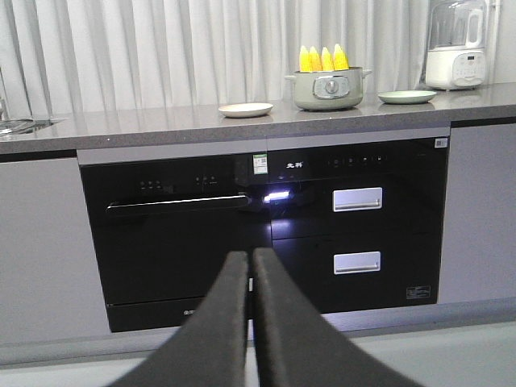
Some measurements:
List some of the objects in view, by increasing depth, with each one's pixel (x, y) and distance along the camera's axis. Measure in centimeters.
silver cooking pot: [322, 90], 132.5 cm
black built-in oven: [356, 226], 136.3 cm
white shallow bowl: [403, 97], 138.3 cm
yellow corn cob: [340, 60], 145.0 cm
yellow corn cob: [304, 55], 145.4 cm
yellow corn cob: [315, 60], 147.5 cm
yellow corn cob: [327, 64], 148.1 cm
white shallow bowl: [251, 109], 148.2 cm
white curtain: [57, 56], 174.3 cm

